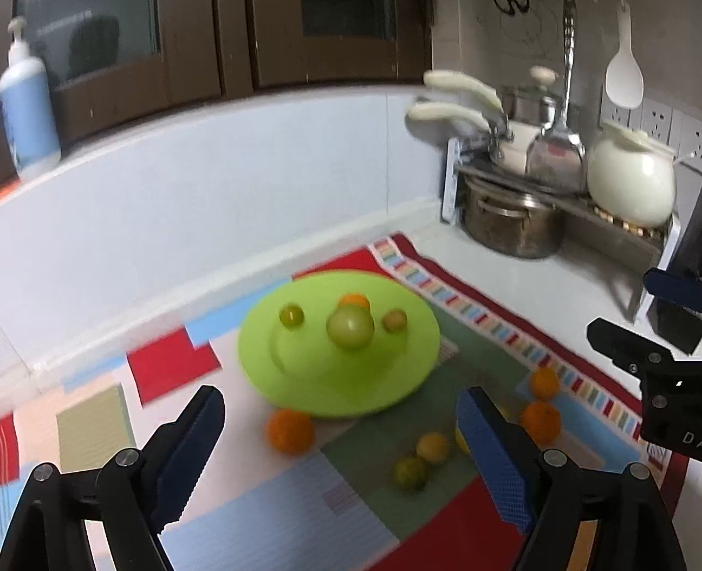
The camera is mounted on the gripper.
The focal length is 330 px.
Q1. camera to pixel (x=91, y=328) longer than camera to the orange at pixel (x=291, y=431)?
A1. yes

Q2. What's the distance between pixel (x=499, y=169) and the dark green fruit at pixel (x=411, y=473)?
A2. 47.3 cm

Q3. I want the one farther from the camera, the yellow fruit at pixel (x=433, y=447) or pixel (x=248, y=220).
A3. pixel (x=248, y=220)

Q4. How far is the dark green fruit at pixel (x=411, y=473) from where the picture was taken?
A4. 22.2 cm

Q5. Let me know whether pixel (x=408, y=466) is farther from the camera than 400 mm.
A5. no

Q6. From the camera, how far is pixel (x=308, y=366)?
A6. 33.8 cm

